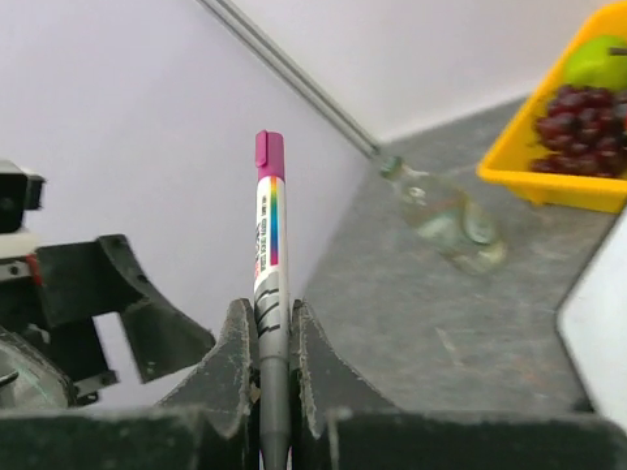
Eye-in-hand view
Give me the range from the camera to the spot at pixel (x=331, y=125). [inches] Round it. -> Roughly 40 in.
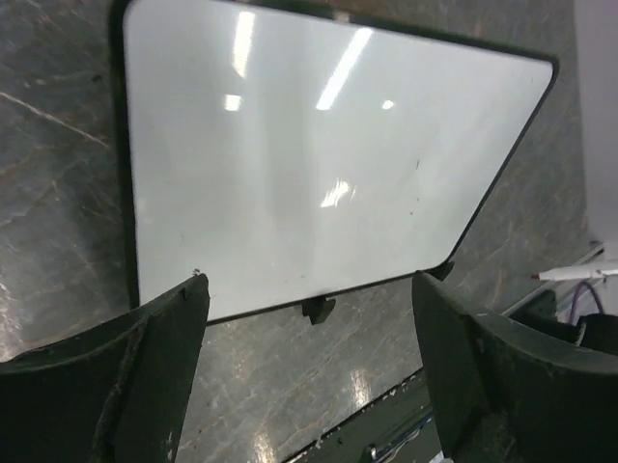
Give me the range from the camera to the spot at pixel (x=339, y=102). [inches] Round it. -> Roughly 8 in.
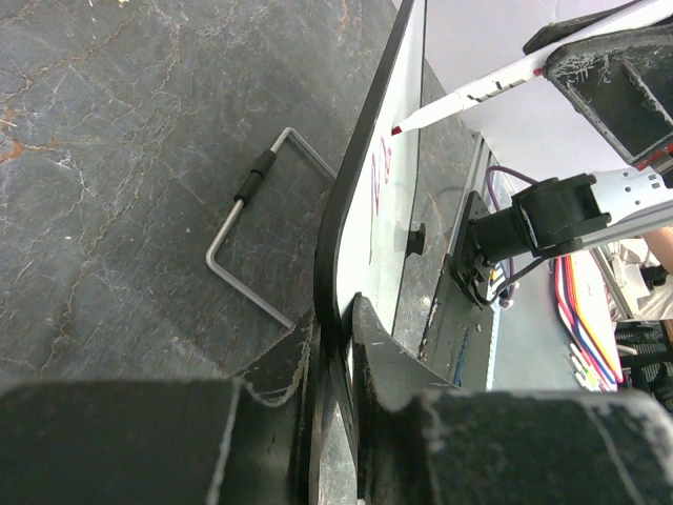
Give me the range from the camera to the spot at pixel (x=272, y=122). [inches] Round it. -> Roughly 13 in.
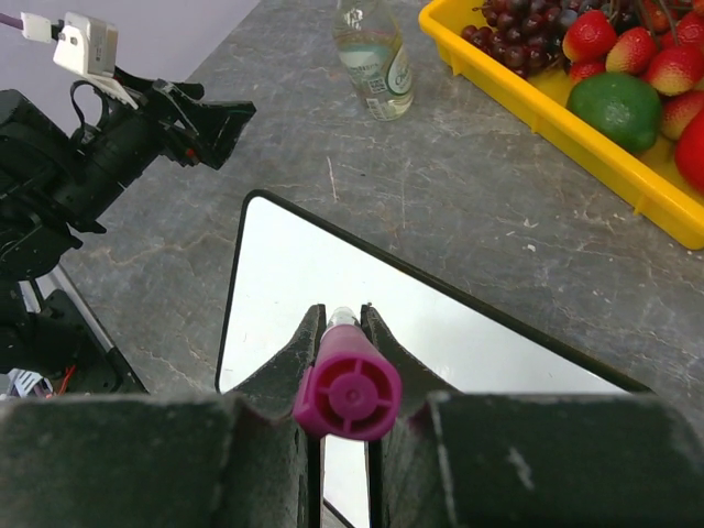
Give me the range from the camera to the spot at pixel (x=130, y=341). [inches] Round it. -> Roughly 20 in.
